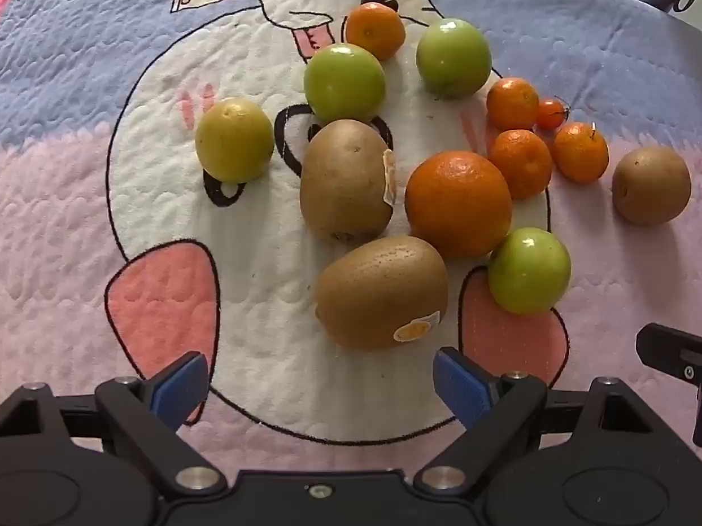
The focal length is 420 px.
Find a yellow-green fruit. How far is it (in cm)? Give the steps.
Position in the image: (234, 135)
Edges: (234, 97), (234, 183)
Size in pixels = 183 − 97 = 86 px
Physical size ≈ 4.6 cm
Depth = focal length × physical size / size in pixels = 420 × 4.6 / 86 = 22.5 cm
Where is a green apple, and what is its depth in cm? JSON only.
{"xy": [530, 268], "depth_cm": 19.1}
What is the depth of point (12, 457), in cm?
5.5
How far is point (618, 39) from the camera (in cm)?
26.8
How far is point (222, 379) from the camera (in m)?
0.212
